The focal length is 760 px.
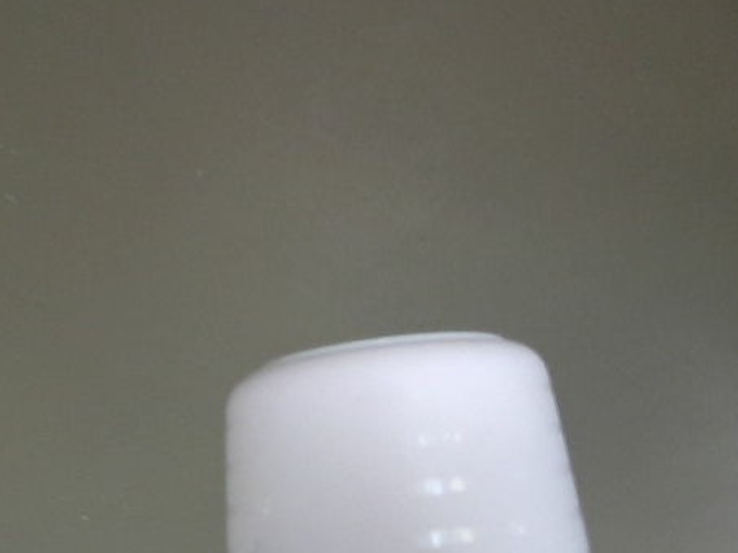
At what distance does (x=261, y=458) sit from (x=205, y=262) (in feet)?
0.677

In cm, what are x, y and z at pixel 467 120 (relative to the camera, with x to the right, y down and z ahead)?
(3.4, -5.4, 26.4)

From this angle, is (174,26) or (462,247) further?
(462,247)

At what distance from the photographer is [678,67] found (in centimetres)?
24.7

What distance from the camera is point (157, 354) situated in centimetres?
34.3

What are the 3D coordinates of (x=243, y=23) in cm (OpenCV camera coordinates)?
(-4.1, -8.2, 24.8)

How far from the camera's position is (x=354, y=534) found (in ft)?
0.325

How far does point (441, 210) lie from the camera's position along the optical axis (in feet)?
0.941

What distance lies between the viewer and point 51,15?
0.249m

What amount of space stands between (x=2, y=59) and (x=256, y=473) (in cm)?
21.2

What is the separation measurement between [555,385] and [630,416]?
0.133 feet

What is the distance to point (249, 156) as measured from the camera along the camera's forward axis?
27.8 centimetres

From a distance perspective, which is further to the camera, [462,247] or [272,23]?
[462,247]

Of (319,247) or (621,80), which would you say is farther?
(319,247)

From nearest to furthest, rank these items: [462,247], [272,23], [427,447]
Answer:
[427,447]
[272,23]
[462,247]

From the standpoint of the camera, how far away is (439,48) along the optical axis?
0.816 feet

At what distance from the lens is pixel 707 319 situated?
0.311 meters

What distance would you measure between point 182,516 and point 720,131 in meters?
0.326

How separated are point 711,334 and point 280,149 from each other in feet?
0.628

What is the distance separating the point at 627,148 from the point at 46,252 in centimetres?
23.0

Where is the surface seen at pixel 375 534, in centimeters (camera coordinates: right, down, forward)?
(0.1, 3.3, 9.9)

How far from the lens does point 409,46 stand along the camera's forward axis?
0.817ft

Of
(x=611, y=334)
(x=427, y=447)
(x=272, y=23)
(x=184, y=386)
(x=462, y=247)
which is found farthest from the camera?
(x=184, y=386)
